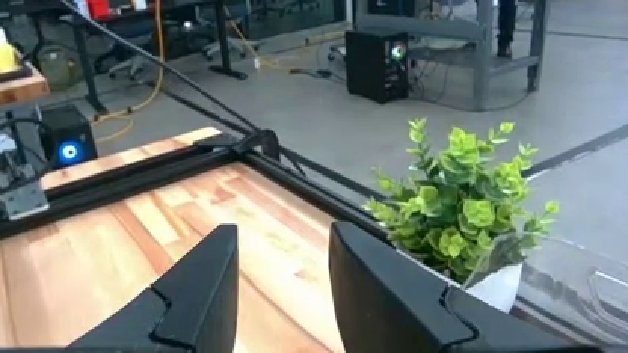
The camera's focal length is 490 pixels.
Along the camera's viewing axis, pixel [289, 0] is 17.2 ft out.
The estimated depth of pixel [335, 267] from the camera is 0.3 ft.
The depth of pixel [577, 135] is 9.4 ft.
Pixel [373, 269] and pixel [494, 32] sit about 12.3 ft from each other.
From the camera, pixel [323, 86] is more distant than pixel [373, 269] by 13.2 ft.
